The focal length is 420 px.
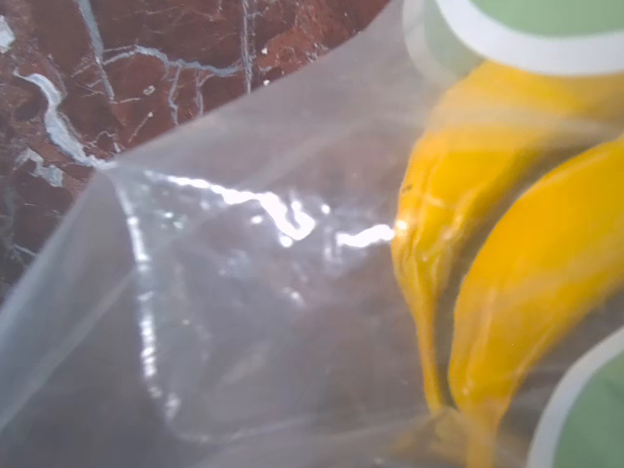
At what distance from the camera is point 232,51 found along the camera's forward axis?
20.4 centimetres

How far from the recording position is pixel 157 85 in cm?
21.7

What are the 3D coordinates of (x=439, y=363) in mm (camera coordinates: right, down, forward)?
(37, 35, 113)

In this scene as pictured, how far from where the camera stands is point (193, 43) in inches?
8.52

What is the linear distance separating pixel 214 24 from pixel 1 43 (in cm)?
14.1

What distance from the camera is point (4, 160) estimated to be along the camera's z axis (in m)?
0.245

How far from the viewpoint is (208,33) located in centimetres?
21.4

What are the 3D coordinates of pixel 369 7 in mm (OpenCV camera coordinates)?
(25, -85, 179)

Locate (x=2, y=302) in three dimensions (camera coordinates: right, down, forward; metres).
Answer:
(-0.130, 0.030, 0.209)

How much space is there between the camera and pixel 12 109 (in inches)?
10.11

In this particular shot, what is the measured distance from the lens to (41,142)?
0.778ft

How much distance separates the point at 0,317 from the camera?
206 mm

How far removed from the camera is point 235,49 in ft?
0.667
